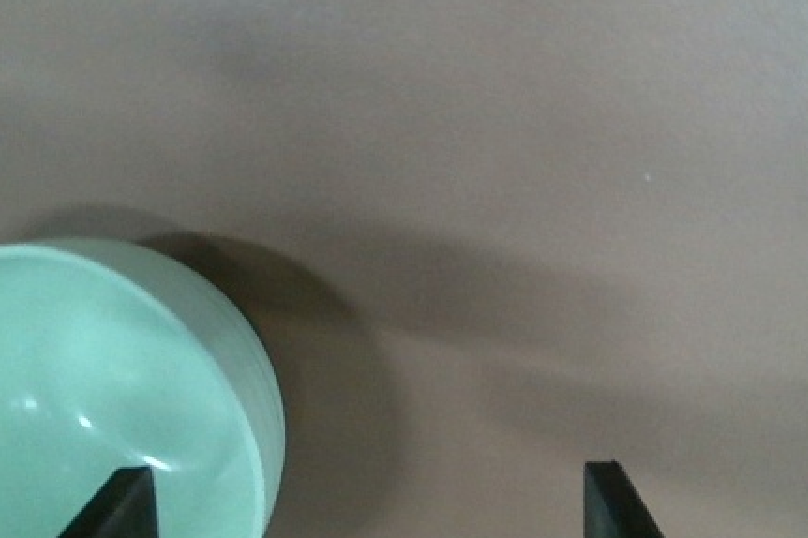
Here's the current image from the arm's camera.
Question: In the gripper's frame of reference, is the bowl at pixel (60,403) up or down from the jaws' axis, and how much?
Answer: down 2.5 centimetres

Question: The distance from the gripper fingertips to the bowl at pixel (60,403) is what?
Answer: 16.3 centimetres

